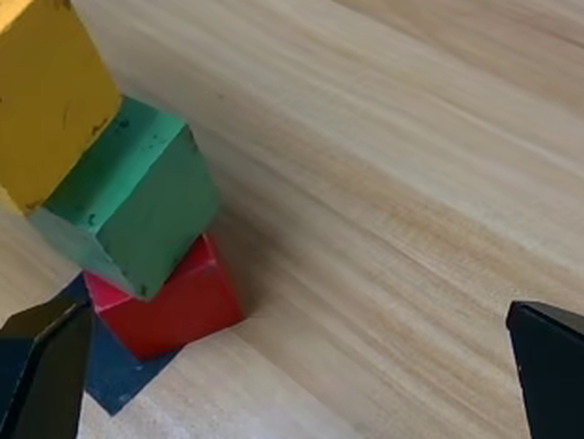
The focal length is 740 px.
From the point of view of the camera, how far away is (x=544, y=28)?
0.943 ft

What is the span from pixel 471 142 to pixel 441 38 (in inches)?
2.11

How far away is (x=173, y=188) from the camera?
0.21 meters

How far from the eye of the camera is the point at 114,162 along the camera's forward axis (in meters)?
0.20

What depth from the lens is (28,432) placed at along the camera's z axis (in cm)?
9.0

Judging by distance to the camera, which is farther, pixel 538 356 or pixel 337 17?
pixel 337 17

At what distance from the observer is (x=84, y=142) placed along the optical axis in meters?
0.19

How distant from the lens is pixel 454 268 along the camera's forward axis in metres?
0.24

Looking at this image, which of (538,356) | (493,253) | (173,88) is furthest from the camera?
(173,88)

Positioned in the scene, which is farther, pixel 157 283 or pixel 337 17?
pixel 337 17

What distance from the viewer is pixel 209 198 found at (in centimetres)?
22.2

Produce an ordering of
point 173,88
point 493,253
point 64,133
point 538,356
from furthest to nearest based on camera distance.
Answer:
point 173,88, point 493,253, point 64,133, point 538,356

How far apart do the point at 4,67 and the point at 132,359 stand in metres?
0.12

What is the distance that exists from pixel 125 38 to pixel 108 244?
6.89 inches

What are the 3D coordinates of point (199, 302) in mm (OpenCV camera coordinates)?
(-30, 27, 234)

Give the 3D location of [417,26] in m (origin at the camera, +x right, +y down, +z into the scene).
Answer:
(0.049, -0.076, 0.302)

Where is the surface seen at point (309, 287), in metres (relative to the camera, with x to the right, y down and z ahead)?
(0.006, 0.023, 0.248)

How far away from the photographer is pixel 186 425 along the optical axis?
0.760ft

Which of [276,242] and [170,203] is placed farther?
[276,242]

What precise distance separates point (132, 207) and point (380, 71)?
0.444 ft

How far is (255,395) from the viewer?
0.762ft
